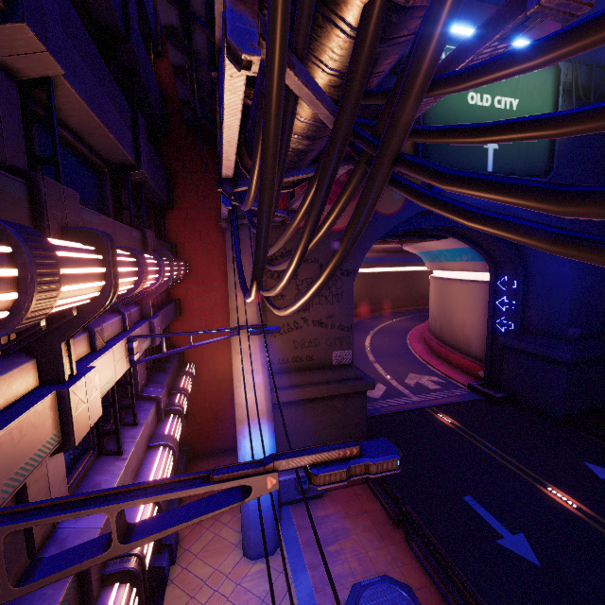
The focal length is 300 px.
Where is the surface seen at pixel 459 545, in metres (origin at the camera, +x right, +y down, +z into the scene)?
(5.20, 8.04, 9.99)

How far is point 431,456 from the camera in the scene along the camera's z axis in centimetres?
1466

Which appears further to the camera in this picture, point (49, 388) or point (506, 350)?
point (506, 350)

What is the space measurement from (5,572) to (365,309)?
181ft

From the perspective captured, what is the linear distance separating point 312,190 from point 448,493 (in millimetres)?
13570

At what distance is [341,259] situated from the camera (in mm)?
3438

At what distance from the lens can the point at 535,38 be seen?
16922 millimetres

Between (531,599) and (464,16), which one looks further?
(464,16)

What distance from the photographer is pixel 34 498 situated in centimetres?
375

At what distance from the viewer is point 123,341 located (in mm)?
6066

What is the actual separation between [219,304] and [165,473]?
8.27 meters

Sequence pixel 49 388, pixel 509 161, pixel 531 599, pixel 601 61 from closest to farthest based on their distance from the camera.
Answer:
pixel 49 388
pixel 531 599
pixel 509 161
pixel 601 61

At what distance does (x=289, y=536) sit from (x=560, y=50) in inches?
503

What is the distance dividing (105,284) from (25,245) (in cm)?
172

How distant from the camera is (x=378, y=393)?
71.6 ft

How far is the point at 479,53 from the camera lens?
2.39m

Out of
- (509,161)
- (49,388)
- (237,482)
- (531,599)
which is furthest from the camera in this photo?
(509,161)

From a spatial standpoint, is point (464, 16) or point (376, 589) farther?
point (464, 16)

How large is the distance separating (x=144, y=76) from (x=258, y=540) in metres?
14.7

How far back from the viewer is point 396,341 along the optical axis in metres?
36.2

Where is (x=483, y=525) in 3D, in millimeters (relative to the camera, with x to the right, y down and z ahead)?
(6443, 7923, 10766)

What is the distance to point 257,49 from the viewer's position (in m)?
1.88

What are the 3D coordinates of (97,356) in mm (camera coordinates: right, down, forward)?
(-3311, 879, 4895)
